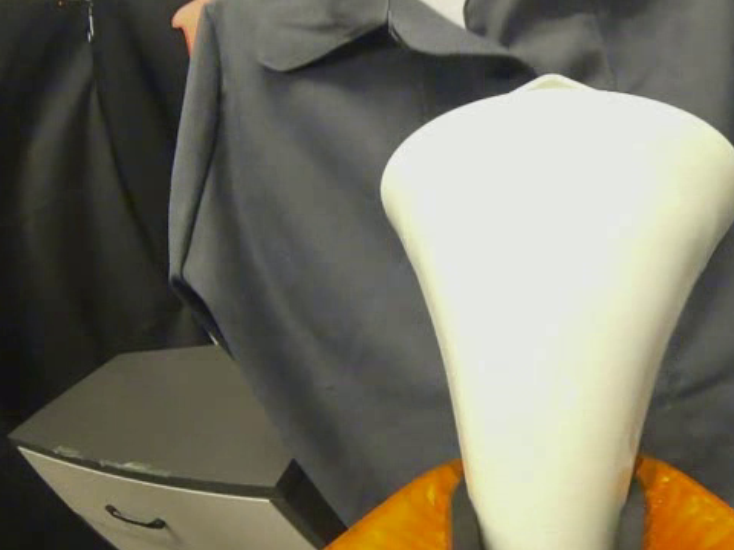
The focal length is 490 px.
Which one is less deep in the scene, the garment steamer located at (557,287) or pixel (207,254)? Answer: garment steamer located at (557,287)
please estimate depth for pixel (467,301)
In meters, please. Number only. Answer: 0.106
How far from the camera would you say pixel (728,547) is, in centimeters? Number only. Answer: 6.1
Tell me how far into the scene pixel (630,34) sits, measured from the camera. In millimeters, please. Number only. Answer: 179
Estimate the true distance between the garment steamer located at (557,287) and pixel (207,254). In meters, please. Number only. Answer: 0.223
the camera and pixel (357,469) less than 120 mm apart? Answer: no
